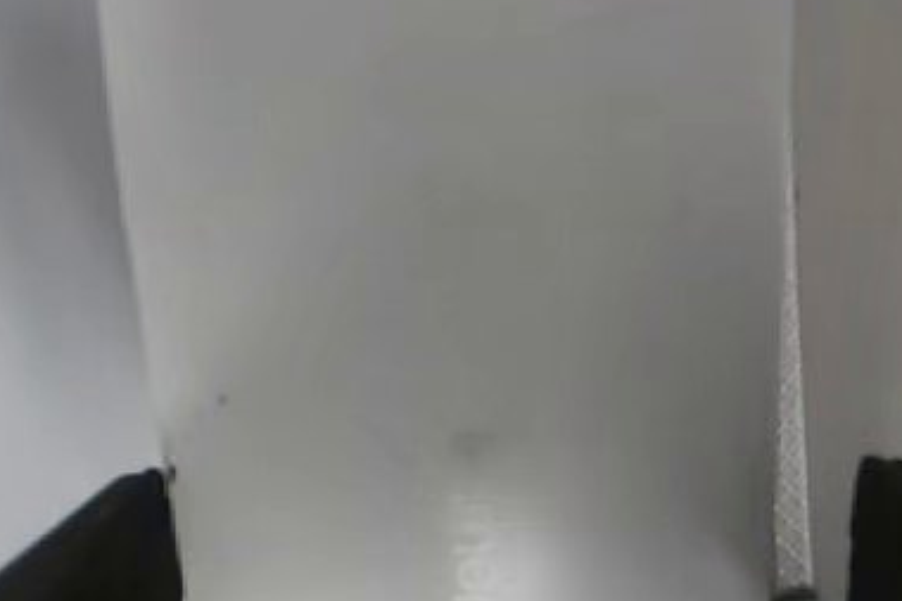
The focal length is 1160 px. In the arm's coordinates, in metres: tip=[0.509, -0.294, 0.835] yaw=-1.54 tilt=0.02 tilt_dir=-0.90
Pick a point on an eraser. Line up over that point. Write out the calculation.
Eraser: at (449, 298)
Where the gripper would land: (502, 377)
Gap right in the image: about -0.006 m
Gap up in the image: about 0.026 m
Image right, in the arm's axes = (cos(yaw), sin(yaw)) = (cos(-1.54), sin(-1.54)) = (0.031, -1.000)
Image up, in the arm's axes = (-sin(yaw), cos(yaw)) = (1.000, 0.031)
Move = gap right * image right + gap up * image up = -0.006 * (0.031, -1.000) + 0.026 * (1.000, 0.031) = (0.026, 0.007) m
Goal = tip + move = (0.509, -0.294) + (0.026, 0.007) = (0.535, -0.287) m
Distance to move = sqrt(0.026^2 + 0.007^2) = 0.027 m
Lined up before the move (within 0.02 m)? 0.027 >= 0.02, so no
